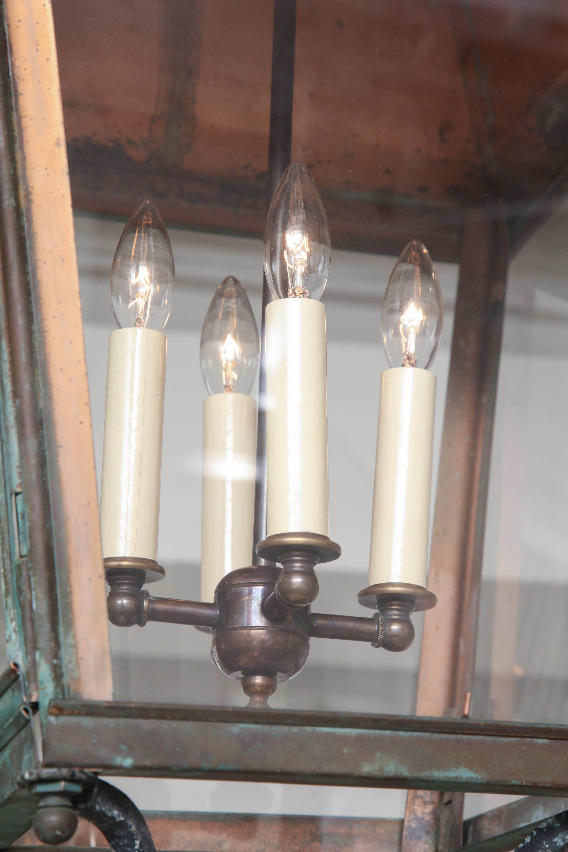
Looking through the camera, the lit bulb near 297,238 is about 24.0 inches away.
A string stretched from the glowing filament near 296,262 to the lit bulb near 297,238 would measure 0.6 inches.
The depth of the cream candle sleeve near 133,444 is 23.8 inches.
